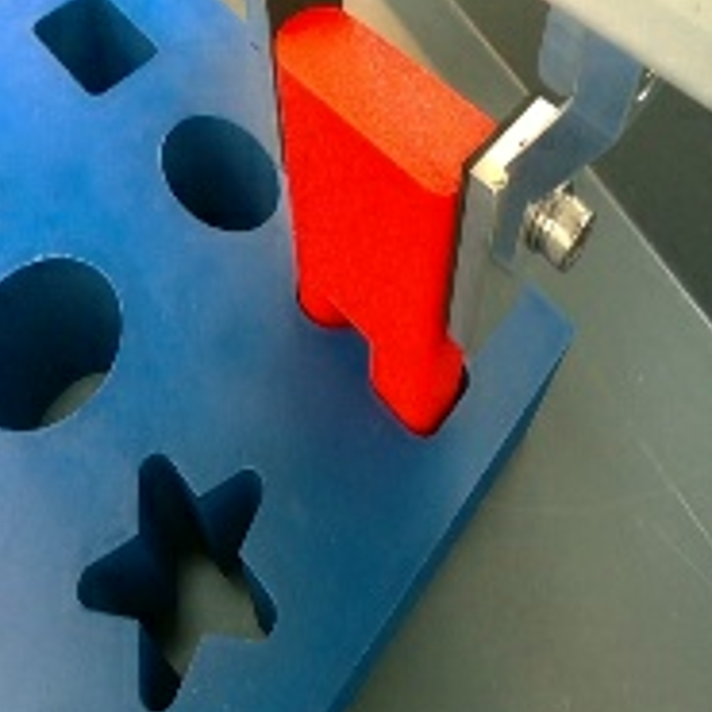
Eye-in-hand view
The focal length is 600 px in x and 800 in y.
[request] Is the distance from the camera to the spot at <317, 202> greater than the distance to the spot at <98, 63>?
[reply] nope
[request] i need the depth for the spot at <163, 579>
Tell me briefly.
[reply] About 0.165 metres.
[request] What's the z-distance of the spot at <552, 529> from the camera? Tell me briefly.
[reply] 0.207 metres from the camera.
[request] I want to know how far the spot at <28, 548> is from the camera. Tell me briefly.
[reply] It's 0.140 metres away.
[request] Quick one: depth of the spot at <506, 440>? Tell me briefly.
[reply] Looks like 0.165 metres.
